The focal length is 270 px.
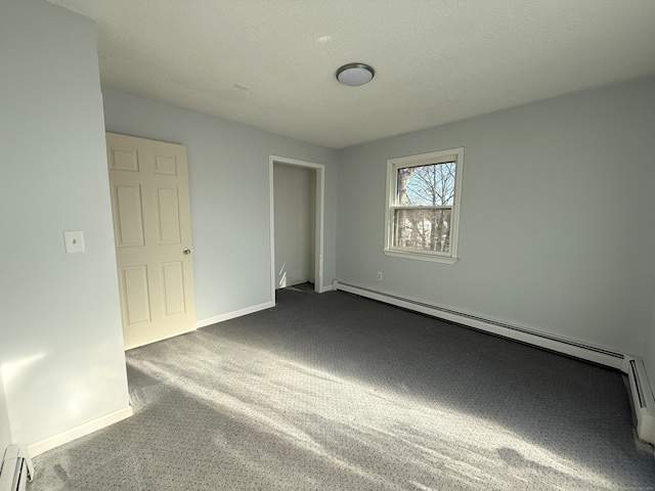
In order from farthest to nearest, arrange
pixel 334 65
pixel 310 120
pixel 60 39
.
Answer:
pixel 310 120, pixel 334 65, pixel 60 39

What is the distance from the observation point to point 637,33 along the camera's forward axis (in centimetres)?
160

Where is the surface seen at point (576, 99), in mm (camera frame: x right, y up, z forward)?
(2180, 1276, 2373)

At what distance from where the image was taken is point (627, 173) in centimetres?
219

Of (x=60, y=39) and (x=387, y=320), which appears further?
(x=387, y=320)

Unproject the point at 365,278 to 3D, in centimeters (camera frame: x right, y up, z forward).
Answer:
(61, -52, 428)

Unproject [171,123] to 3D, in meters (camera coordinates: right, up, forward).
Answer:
(-1.58, 1.24, 2.75)

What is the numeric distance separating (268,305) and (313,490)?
8.62 ft

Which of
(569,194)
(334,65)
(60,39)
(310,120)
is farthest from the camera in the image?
(310,120)

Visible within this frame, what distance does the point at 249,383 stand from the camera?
213cm

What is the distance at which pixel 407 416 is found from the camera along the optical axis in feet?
5.86

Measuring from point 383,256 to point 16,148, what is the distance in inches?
142

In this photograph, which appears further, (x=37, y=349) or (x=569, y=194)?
(x=569, y=194)

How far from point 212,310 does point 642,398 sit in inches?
145

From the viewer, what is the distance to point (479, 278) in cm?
308

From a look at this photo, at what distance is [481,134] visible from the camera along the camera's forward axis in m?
2.94

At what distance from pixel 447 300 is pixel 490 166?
1618 mm

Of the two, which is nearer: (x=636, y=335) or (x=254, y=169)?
(x=636, y=335)

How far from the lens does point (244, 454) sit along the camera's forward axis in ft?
4.88

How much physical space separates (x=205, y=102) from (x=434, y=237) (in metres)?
3.00

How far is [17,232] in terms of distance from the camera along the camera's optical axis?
1360 mm

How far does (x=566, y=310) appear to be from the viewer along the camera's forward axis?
2.54 metres

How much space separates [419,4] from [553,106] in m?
1.93
